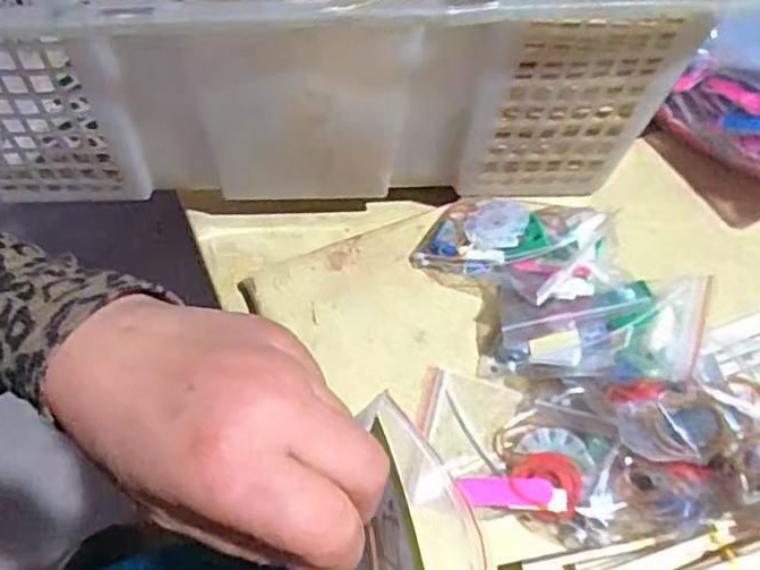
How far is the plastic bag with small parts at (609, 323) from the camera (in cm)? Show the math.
Edge pixels: (499, 329), (704, 329)
Real span ≈ 11.6 cm
Span in pixels = 704 - 499 = 205 px
Focal length ≈ 660 px
Distance from the camera = focal length × real span / span in pixels = 660 × 11.6 / 205 = 37.3 cm
